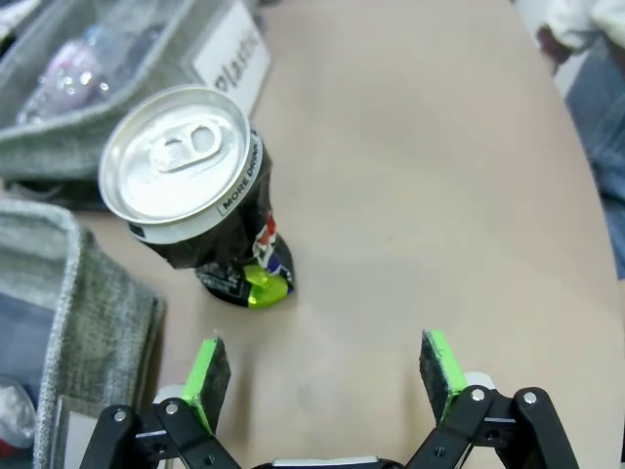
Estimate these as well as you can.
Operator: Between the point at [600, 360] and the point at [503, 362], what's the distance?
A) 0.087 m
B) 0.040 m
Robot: A) 0.087 m
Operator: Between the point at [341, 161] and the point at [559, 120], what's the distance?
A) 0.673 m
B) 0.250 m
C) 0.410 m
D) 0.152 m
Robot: B) 0.250 m
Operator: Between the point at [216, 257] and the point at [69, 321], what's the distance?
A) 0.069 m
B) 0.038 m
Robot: A) 0.069 m
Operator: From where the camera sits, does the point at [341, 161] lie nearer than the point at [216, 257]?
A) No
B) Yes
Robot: A) No
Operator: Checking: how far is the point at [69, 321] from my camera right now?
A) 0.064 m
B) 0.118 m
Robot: B) 0.118 m
